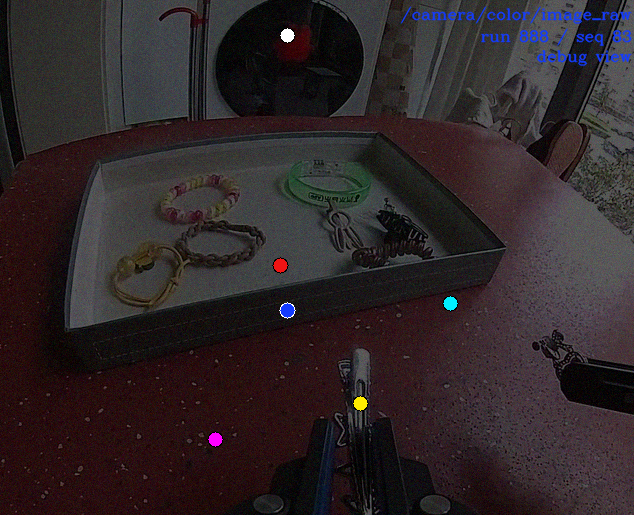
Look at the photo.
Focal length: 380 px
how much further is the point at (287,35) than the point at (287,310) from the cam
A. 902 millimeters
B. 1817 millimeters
A
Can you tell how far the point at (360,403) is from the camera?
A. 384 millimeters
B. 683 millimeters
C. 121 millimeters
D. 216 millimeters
C
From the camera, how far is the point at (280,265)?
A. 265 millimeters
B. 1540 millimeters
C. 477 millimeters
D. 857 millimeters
A
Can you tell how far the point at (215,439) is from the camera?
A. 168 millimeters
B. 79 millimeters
A
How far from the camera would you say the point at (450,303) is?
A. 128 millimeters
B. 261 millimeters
B
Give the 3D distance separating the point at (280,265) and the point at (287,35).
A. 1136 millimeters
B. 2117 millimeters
A
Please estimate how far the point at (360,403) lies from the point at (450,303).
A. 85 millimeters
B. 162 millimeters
B
